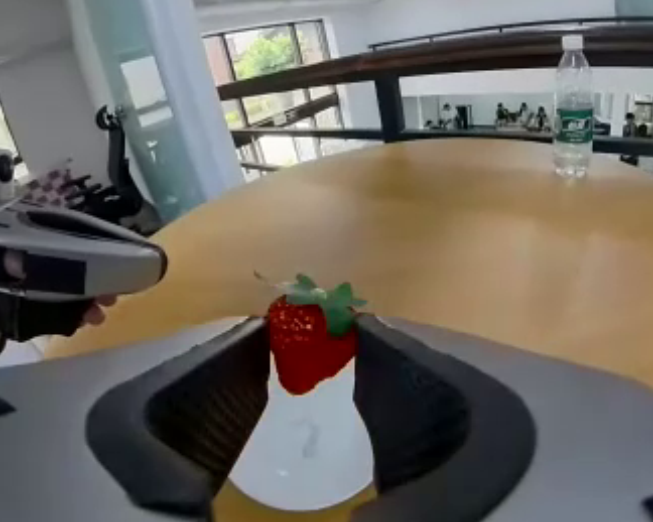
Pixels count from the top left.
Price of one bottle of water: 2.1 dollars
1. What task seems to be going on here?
Picking up or placing a fruit
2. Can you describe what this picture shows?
A gripper with dark jaws holds a red strawberry above a white dish on a wooden table, with a water bottle, a railing and windows beyond.
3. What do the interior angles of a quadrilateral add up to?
They add up to 360 degrees.
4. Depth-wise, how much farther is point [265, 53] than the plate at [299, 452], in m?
roughly 4.60 m
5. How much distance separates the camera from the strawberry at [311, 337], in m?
roughly 0.11 m
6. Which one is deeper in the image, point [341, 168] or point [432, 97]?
point [432, 97]
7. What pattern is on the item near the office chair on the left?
A checkered pattern
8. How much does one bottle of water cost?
2.1 dollars
